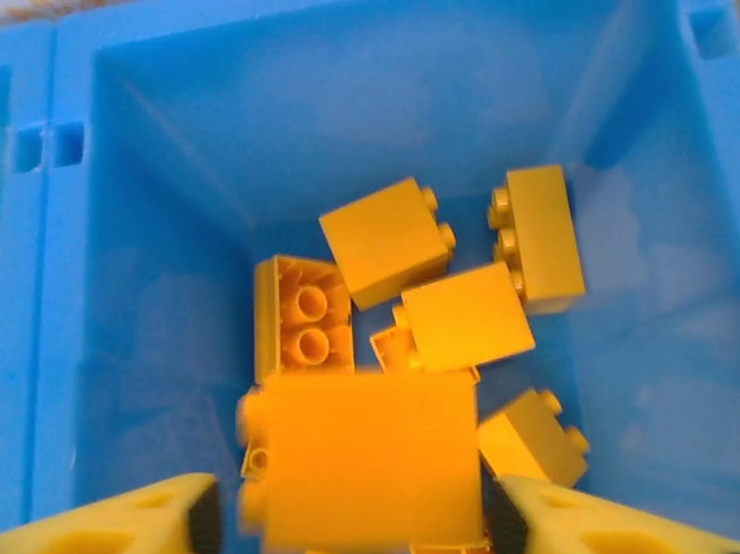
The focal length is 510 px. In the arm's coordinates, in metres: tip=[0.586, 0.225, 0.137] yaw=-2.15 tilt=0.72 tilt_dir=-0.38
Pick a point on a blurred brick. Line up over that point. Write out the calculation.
Blurred brick: at (368, 456)
Going straight down, the gripper lands at: (358, 496)
Gap right in the picture ~ 0.002 m
Gap up in the picture ~ 0.008 m
Picture right, in the arm's axes = (cos(yaw), sin(yaw)) = (cos(-2.15), sin(-2.15)) = (-0.547, -0.837)
Picture up, in the arm's axes = (-sin(yaw), cos(yaw)) = (0.837, -0.547)
Move = gap right * picture right + gap up * picture up = 0.002 * (-0.547, -0.837) + 0.008 * (0.837, -0.547) = (0.006, -0.006) m
Goal = tip + move = (0.586, 0.225) + (0.006, -0.006) = (0.592, 0.219) m
Length of the move = sqrt(0.006**2 + (-0.006)**2) = 0.008 m
Lined up to begin with (within 0.02 m)? 0.008 < 0.02, so yes
